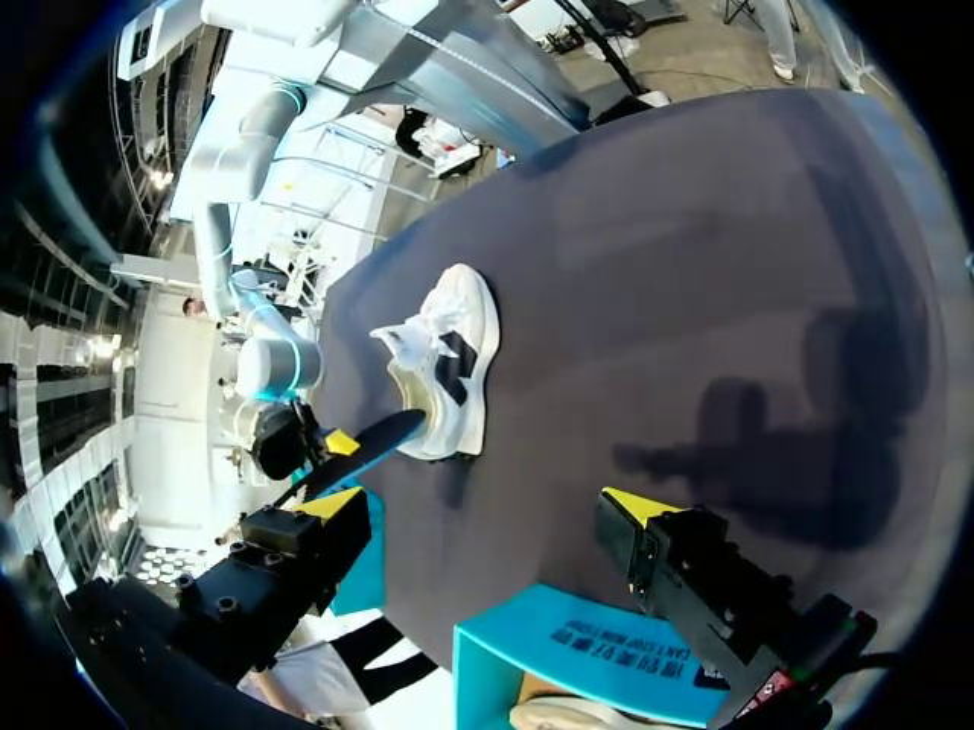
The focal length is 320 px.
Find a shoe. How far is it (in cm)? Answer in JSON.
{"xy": [445, 349], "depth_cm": 42.1}
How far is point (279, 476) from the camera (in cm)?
36.1
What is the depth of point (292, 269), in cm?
386.8
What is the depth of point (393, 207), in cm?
269.0
